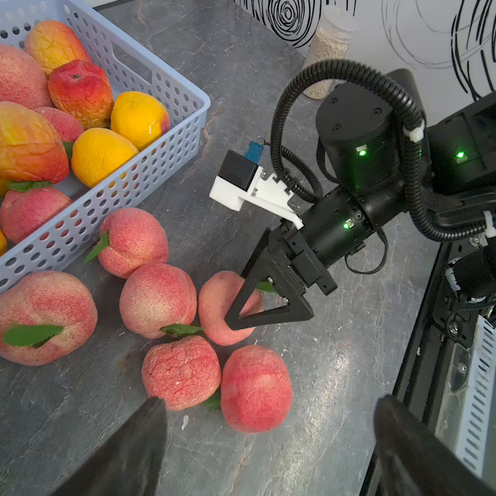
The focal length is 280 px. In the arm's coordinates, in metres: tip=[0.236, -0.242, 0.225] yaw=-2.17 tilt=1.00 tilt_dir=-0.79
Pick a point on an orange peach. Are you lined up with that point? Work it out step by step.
Orange peach: pixel (22, 149)
Going straight down, the gripper lands at: (206, 411)
Offset right in the image ≈ -0.190 m
Offset up in the image ≈ 0.190 m
Image right, in the arm's axes = (cos(yaw), sin(yaw)) = (cos(-2.17), sin(-2.17)) = (-0.564, -0.826)
Image up, in the arm's axes = (-sin(yaw), cos(yaw)) = (0.826, -0.564)
Move = offset right * image right + offset up * image up = -0.190 * (-0.564, -0.826) + 0.190 * (0.826, -0.564) = (0.264, 0.050) m
Target = tip + move = (0.236, -0.242) + (0.264, 0.050) = (0.500, -0.192) m
Length of the move = sqrt(0.264^2 + 0.050^2) = 0.269 m
Lined up (within 0.02 m)? 0.269 >= 0.02, so no
